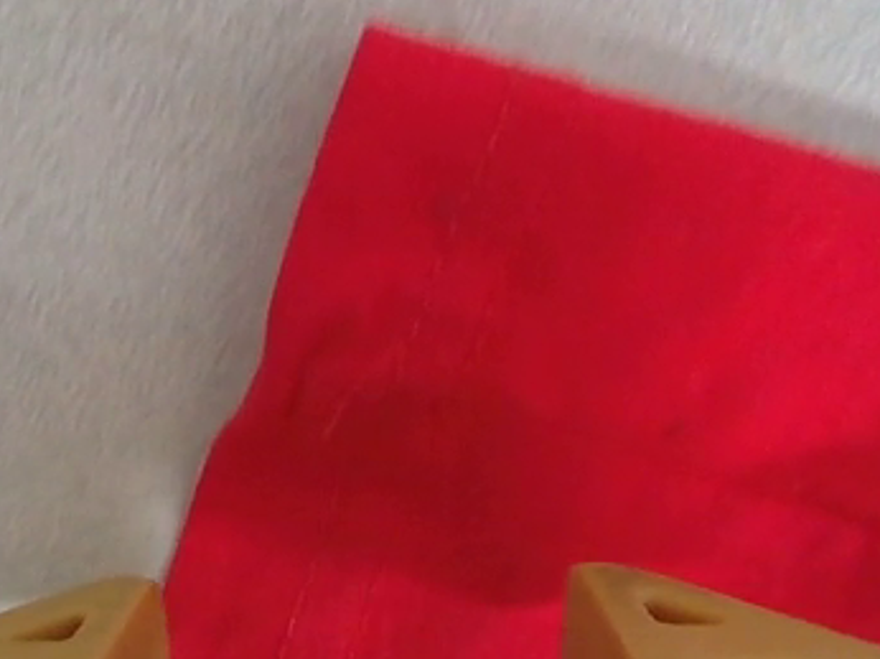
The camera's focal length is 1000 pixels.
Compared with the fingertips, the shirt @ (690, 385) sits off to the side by 34 millimeters right.
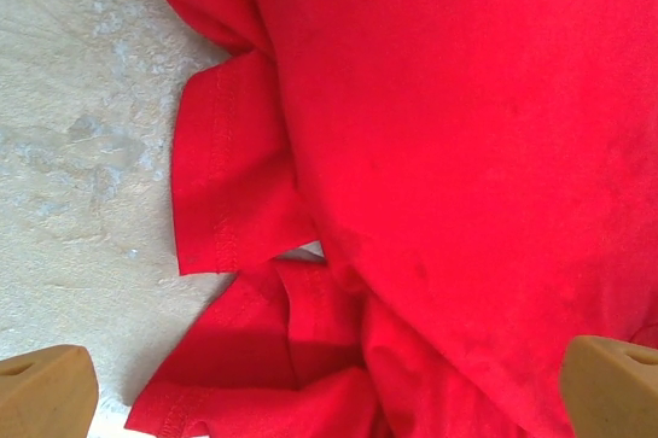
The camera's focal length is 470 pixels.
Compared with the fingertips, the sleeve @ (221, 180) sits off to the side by 37 millimeters left.
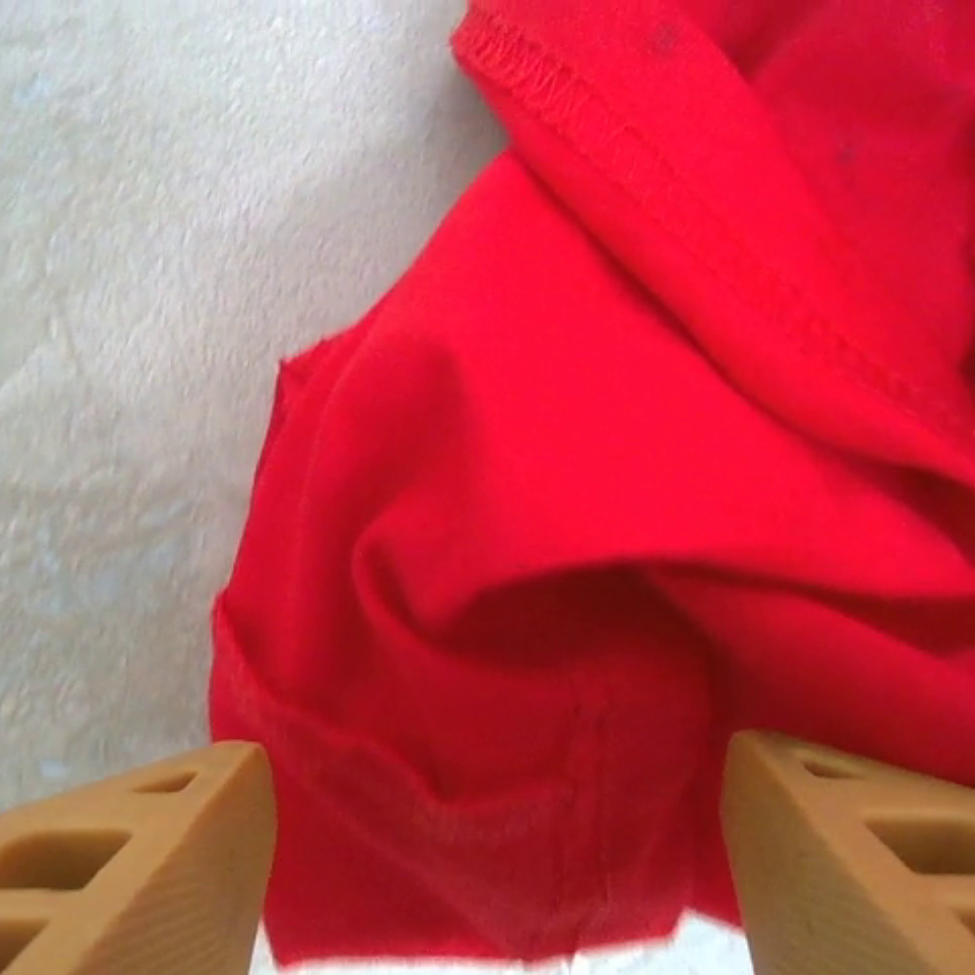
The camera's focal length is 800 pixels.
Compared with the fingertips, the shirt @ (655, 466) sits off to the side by 17 millimeters right.
